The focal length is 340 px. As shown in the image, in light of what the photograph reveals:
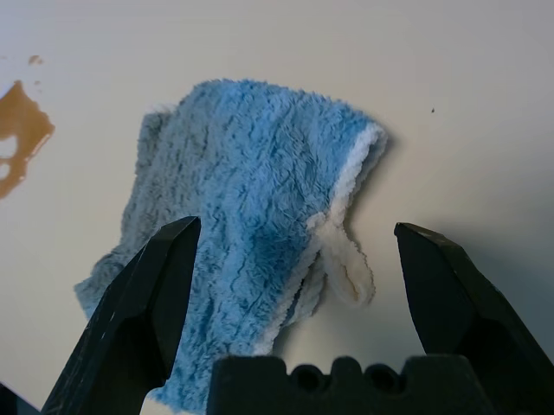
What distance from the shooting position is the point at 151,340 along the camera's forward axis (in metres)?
0.077

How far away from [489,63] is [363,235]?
9.7 cm

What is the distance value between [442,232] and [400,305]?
0.037m

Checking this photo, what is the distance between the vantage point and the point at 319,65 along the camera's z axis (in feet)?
0.613

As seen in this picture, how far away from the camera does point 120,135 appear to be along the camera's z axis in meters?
0.235

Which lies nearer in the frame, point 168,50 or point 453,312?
point 453,312

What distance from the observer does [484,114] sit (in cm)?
15.0

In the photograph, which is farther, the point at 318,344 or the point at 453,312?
the point at 318,344

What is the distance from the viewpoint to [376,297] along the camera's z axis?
151 mm

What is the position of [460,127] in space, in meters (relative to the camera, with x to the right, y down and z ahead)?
(0.085, -0.036, 0.153)

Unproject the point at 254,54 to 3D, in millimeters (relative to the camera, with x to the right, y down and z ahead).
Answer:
(-11, -93, 206)

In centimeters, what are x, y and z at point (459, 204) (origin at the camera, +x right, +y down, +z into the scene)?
(8.1, -0.1, 14.6)

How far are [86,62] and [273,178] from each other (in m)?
0.218

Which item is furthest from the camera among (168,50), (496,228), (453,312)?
(168,50)

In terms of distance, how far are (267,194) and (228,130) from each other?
3.9cm

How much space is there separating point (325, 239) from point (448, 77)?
0.097 metres

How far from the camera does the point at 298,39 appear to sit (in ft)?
0.643

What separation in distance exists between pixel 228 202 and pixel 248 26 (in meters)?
0.126

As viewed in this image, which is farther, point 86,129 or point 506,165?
point 86,129

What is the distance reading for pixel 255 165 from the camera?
151mm

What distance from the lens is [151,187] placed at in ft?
0.592

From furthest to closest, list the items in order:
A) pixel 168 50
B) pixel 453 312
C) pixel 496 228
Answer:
pixel 168 50 > pixel 496 228 > pixel 453 312

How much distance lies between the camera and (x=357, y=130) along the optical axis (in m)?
0.140
